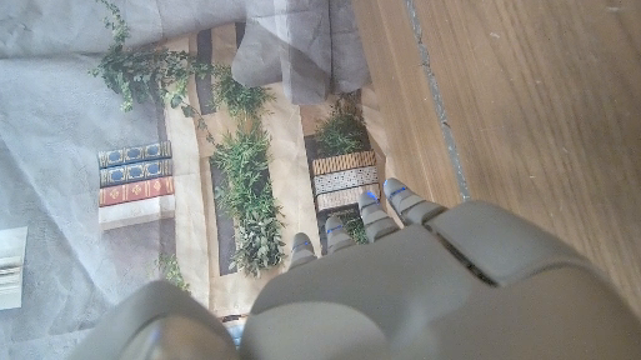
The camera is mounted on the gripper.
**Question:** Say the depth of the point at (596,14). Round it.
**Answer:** around 4 in

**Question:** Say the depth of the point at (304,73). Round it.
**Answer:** around 22 in

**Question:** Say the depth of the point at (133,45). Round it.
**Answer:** around 24 in

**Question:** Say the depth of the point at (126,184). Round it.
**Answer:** around 22 in

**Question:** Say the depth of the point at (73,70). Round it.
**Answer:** around 23 in

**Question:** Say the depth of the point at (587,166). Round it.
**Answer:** around 5 in

